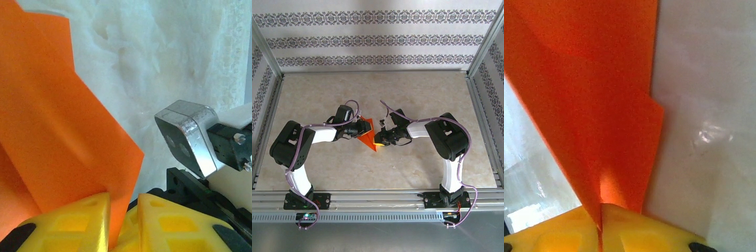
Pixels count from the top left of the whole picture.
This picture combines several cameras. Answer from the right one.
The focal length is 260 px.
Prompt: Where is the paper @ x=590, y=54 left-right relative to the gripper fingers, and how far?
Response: left by 0.4 cm

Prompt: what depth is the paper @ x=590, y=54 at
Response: 7.4 cm

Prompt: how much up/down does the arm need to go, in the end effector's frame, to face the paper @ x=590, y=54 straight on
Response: up by 5.6 cm

